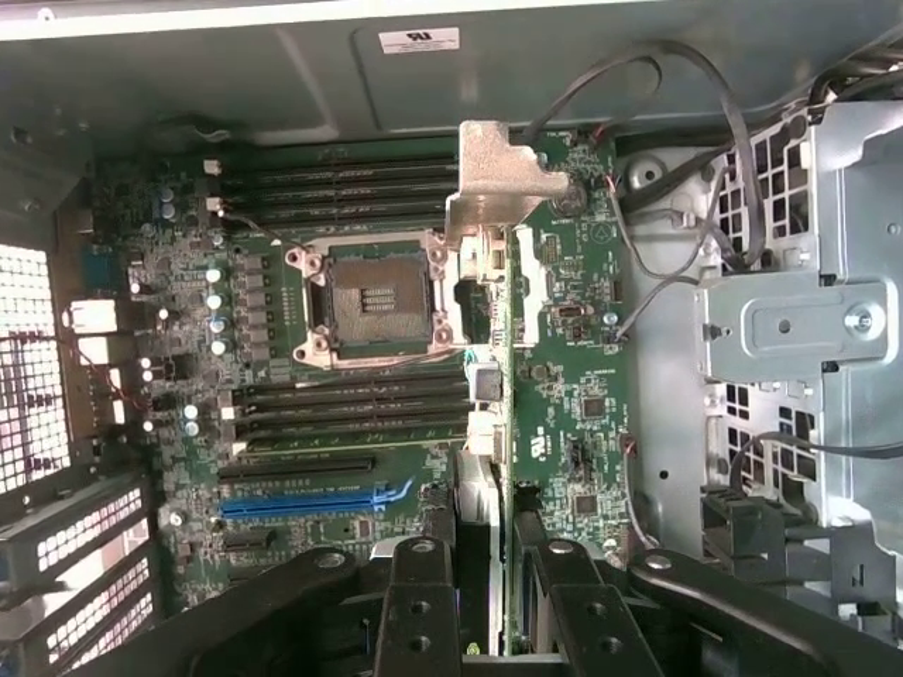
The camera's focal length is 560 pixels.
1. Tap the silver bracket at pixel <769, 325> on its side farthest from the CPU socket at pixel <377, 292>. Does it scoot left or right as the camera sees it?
left
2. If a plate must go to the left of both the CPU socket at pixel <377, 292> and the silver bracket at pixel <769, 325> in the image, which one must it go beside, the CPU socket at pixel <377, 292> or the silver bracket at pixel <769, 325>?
the CPU socket
